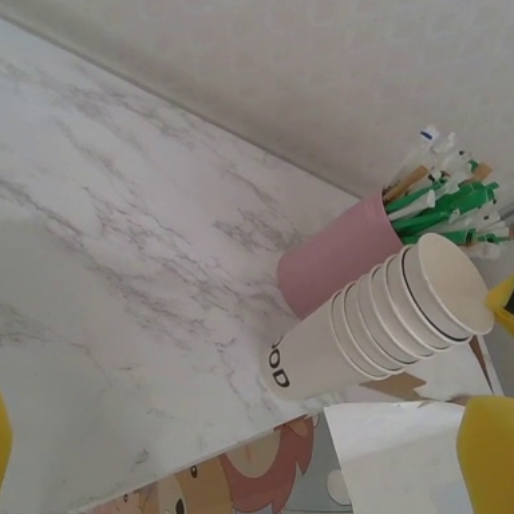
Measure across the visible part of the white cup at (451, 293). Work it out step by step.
Real size ≈ 8.0 cm
Opposite edges: (419, 241), (476, 333)
Size in pixels = √((476 − 419)² + (333 − 241)²) = 108 px
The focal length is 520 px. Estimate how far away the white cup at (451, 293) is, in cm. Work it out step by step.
Depth = focal length × real size / size in pixels = 520 × 8.0 / 108 = 38.5 cm
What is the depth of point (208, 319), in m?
0.514
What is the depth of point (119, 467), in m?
0.387
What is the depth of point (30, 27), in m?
0.566
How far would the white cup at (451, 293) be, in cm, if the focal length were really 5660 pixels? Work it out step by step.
Depth = focal length × real size / size in pixels = 5660 × 8.0 / 108 = 419.3 cm
